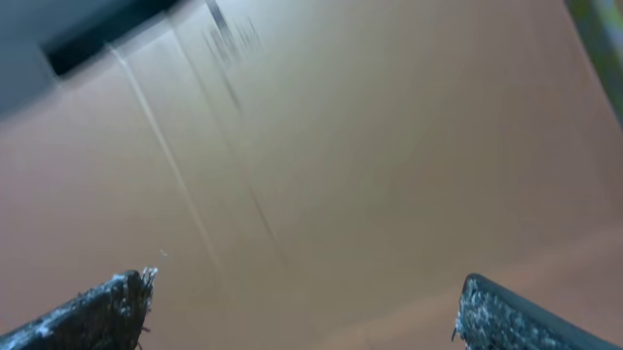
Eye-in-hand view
Q: In this image, is pixel (604, 184) over 30 cm away from the camera? (Y/N)
A: Y
Q: i need the depth for pixel (123, 62)
A: Pixel (123, 62) sits about 68.6 cm away.
Q: i need the depth for pixel (17, 303)
A: Depth: 75.3 cm.
